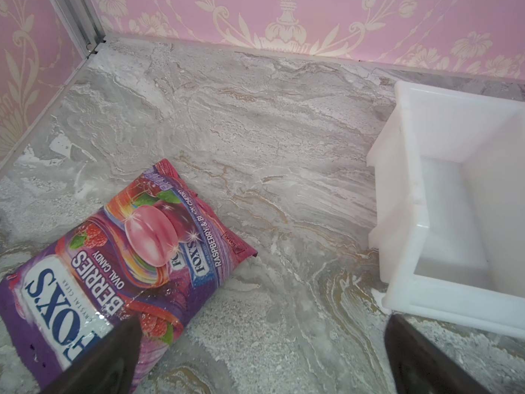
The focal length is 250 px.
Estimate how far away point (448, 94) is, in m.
0.229
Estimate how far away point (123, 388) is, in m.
0.084
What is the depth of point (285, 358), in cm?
18.8
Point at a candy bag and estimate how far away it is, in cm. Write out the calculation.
Position in the image: (124, 253)
Edges: (66, 234), (172, 343)
Span in pixels = √((172 - 66)² + (343 - 234)²) = 152 px
True span ≈ 11.6 cm
Distance from the camera = focal length · true span / span in pixels = 250 · 11.6 / 152 = 19.1 cm
